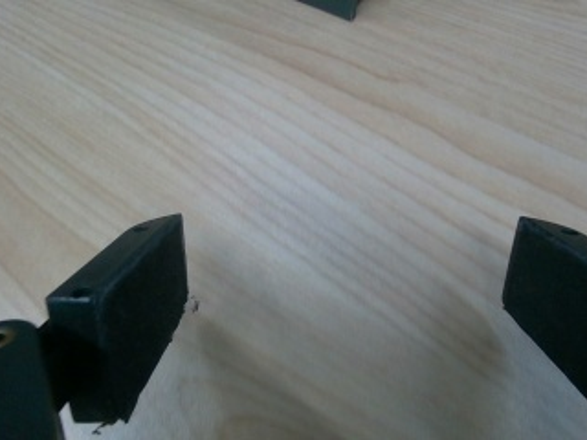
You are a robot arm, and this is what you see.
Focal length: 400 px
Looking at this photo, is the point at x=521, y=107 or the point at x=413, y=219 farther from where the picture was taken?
the point at x=521, y=107
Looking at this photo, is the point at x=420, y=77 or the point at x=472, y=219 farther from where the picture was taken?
the point at x=420, y=77
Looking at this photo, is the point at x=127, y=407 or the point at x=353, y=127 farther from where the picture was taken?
the point at x=353, y=127
